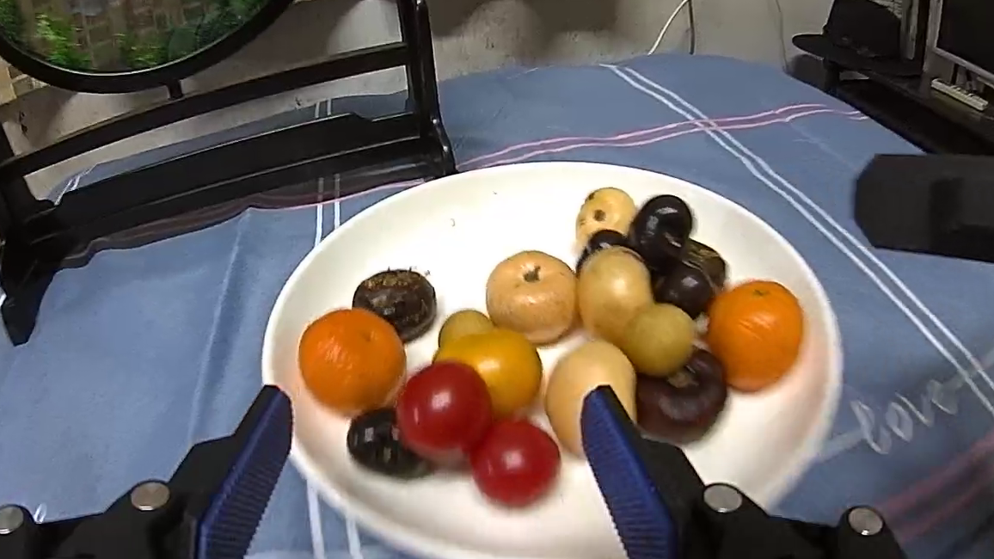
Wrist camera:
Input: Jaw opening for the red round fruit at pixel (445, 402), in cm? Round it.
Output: 3 cm
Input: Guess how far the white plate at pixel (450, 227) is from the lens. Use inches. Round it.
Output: 12 in
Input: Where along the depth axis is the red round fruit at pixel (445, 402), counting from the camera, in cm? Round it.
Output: 16 cm
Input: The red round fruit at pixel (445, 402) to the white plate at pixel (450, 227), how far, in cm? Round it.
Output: 16 cm
